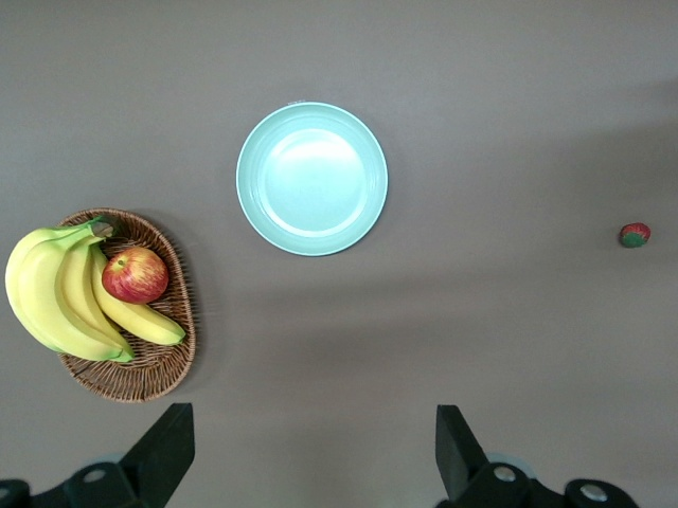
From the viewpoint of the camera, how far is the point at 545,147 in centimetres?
54.2

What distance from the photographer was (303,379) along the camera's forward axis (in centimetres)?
60.8

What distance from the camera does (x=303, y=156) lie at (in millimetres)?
549

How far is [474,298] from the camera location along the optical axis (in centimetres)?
57.9

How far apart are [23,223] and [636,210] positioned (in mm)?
857

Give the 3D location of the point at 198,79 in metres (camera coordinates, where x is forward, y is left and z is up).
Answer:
(0.544, 0.192, 0.239)

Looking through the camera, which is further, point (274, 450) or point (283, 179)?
point (274, 450)

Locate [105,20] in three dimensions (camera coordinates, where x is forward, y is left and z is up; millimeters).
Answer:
(537, 312, 314)

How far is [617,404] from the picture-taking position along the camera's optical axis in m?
0.597

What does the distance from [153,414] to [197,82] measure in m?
0.493

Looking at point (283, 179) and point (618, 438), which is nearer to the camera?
point (283, 179)

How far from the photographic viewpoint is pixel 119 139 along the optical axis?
1.840 ft

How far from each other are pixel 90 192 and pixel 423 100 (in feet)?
1.565

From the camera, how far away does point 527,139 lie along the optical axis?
542mm

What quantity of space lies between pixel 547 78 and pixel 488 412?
1.544ft

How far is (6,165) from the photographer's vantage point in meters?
0.572

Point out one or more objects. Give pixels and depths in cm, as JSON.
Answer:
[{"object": "strawberry", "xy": [635, 236], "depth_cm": 53.9}]

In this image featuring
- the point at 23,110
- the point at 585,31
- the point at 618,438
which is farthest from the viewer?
the point at 618,438
